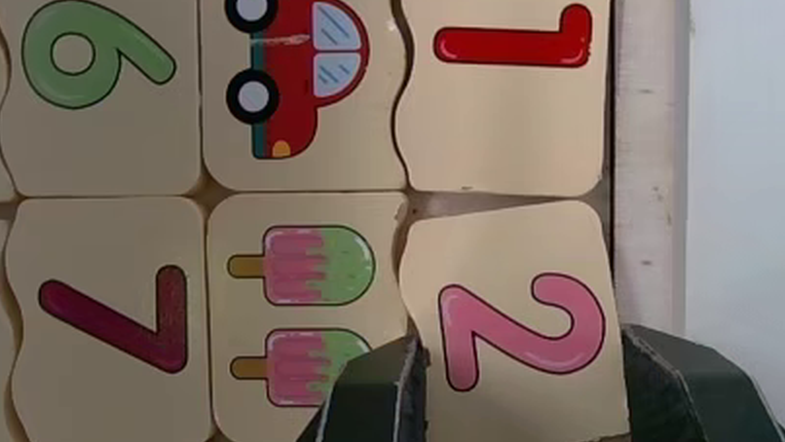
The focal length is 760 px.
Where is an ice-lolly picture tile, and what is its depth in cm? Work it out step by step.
Position in the image: (304, 51)
Endpoints: (204, 61), (404, 57)
Apparent span = √((404 − 204)² + (61 − 57)²) = 200 px
Actual span ≈ 2.7 cm
Depth = focal length × actual span ÷ apparent span = 760 × 2.7 ÷ 200 = 10.3 cm
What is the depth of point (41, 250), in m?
0.105
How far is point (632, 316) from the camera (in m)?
0.104
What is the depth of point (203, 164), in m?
0.104
